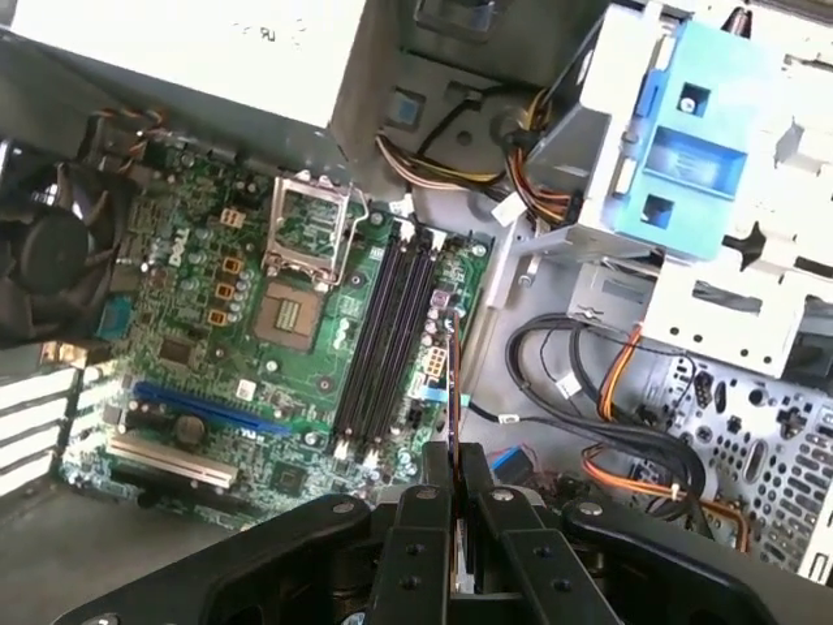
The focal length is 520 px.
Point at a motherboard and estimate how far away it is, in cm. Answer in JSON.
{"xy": [281, 328], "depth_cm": 34.9}
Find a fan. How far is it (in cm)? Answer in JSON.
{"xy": [65, 211], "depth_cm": 24.7}
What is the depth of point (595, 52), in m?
0.20
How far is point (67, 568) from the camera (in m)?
0.29
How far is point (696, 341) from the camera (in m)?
0.20
